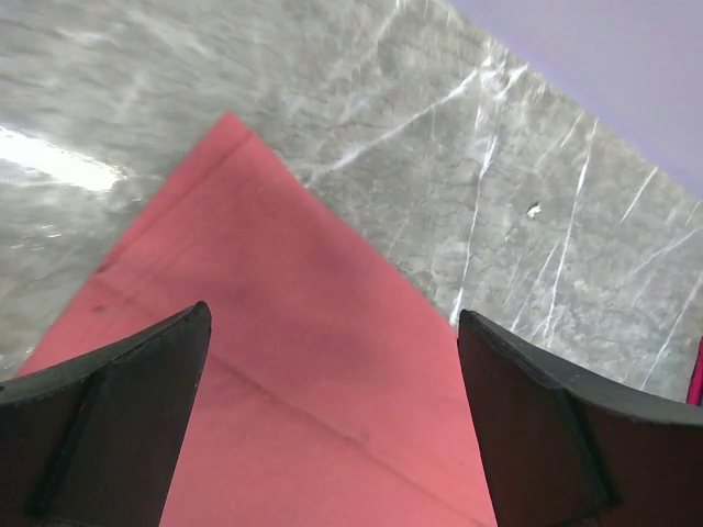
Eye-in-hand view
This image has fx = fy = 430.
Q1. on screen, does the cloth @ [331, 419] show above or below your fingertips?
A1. Below.

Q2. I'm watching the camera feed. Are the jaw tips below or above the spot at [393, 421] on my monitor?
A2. Above.

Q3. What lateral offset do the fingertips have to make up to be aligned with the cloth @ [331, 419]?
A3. Left 0.7 cm.

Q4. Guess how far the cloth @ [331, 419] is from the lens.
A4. 28.0 cm.

